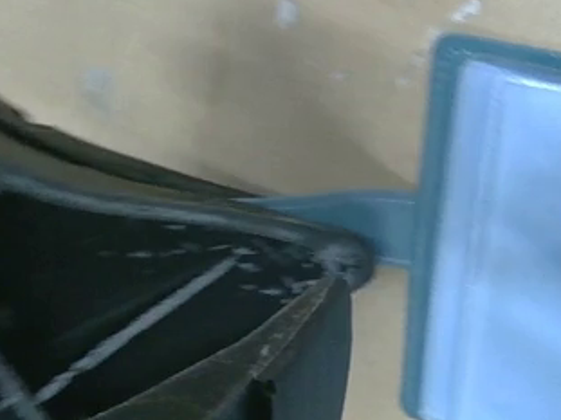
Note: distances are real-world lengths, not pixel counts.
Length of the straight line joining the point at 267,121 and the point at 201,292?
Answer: 6.4 centimeters
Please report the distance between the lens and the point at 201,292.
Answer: 18.2 centimeters
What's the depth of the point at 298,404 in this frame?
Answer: 10.7 centimeters
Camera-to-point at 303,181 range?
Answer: 22.4 centimeters
